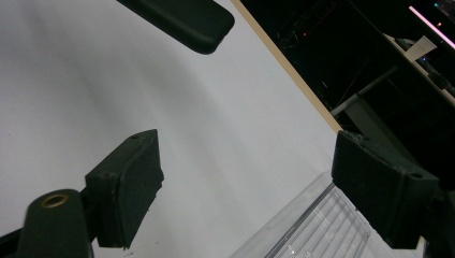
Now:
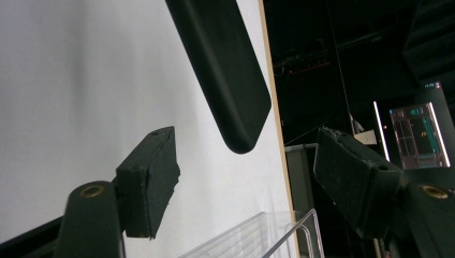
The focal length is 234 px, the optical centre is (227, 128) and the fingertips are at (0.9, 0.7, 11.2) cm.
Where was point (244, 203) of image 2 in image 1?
[296, 173]
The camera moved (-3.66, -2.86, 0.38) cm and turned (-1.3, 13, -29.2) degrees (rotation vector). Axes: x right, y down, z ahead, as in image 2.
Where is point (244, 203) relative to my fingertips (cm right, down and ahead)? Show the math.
In image 1: (296, 173)
Lens distortion: small
Without the rotation = (296, 173) rotated by (1.3, -13, 29.2) degrees = (215, 181)
Shift in x = 215 - 244 = -29 px
Pixels from centre = 215 - 227 = -12 px
Depth = (focal length * move right - pixels from centre * move ahead) / shift = (234 * (-3.66) - (-12) * 0.38) / (-29) = (-856.44 - (-4.56)) / (-29) = -851.88 / (-29) = 29.4 cm
Right of the camera = (x - centre x) * depth / focal length = (244 - 227) * 29.4 / 234 = 2.1 cm
Down from the camera = (y - centre y) * depth / focal length = (203 - 128) * 29.4 / 234 = 9.4 cm
From the fingertips = (right, down, depth) - fingertips = (2.1, 9.4, 29.4) - (0.9, 0.7, 11.2) = (1.2, 8.7, 18.2) cm
Would the fingertips close on that exact spot? no
